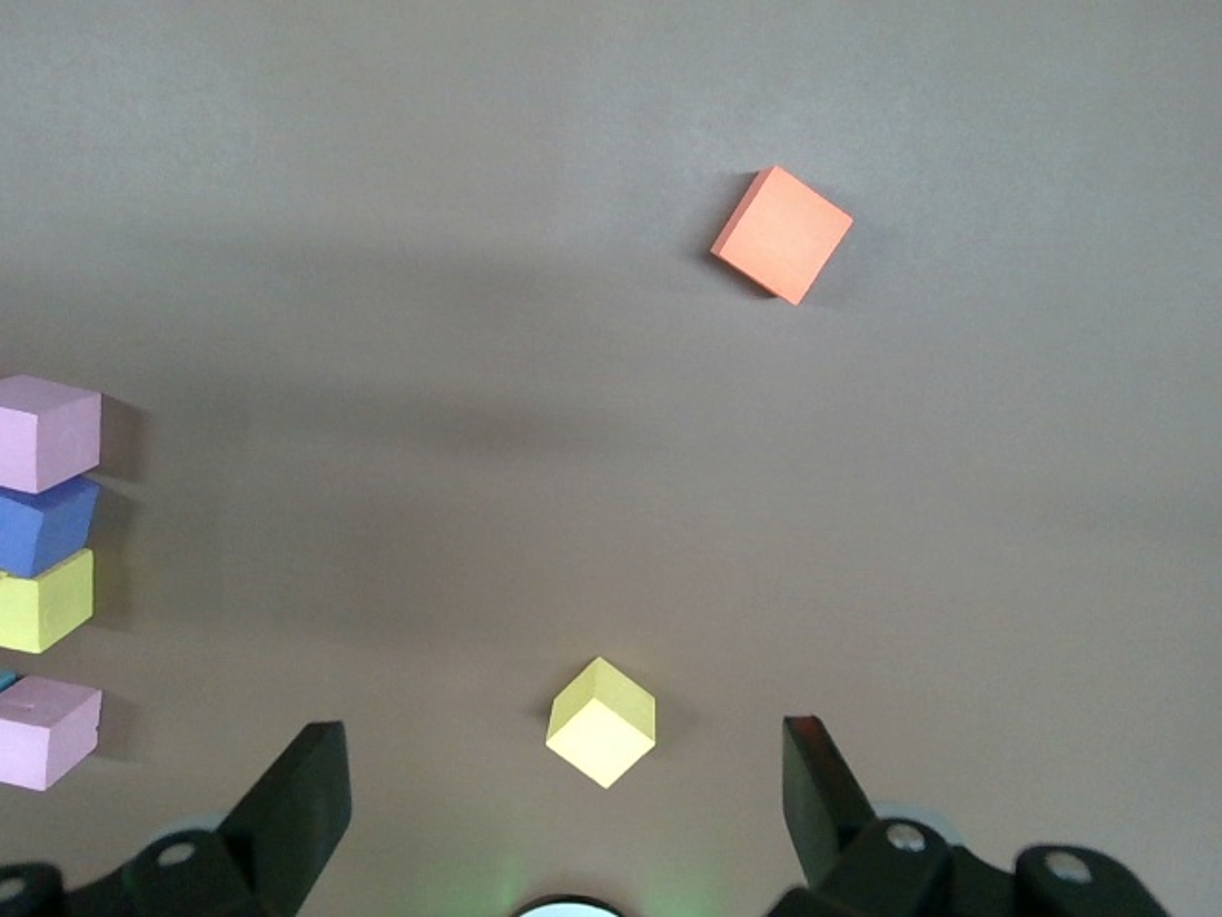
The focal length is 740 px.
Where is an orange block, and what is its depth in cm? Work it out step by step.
Pixel: (783, 234)
Endpoints: (752, 277), (810, 190)
Size in the image = sqrt((810 - 752)^2 + (277 - 190)^2) = 105 px
Physical size: about 6.1 cm
Depth = focal length * physical size / size in the image = 740 * 6.1 / 105 = 43.0 cm
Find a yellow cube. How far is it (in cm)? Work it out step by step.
Pixel: (600, 730)
Endpoints: (562, 692), (643, 754)
Size in the image = sqrt((643 - 562)^2 + (754 - 692)^2) = 102 px
Physical size: about 8.2 cm
Depth = focal length * physical size / size in the image = 740 * 8.2 / 102 = 59.5 cm
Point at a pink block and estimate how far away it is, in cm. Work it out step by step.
Pixel: (48, 717)
Endpoints: (50, 681), (50, 786)
Size in the image = 786 - 681 = 105 px
Physical size: about 8.6 cm
Depth = focal length * physical size / size in the image = 740 * 8.6 / 105 = 60.6 cm
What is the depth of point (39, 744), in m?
0.58
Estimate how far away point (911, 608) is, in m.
0.59
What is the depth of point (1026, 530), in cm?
56.9
